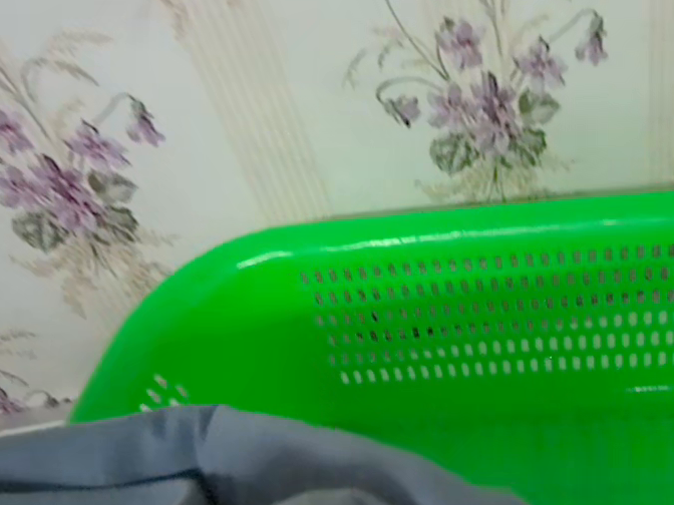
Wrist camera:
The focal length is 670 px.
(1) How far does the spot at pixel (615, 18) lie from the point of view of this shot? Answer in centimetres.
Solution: 30.4 centimetres
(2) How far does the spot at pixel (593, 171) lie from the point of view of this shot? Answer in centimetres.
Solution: 35.4 centimetres
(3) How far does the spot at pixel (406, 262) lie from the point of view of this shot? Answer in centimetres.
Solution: 31.4 centimetres
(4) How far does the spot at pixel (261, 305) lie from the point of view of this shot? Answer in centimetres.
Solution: 34.0 centimetres
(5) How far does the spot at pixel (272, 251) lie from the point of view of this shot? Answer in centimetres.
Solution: 33.1 centimetres
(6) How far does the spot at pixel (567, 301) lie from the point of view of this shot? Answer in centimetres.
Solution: 30.6 centimetres
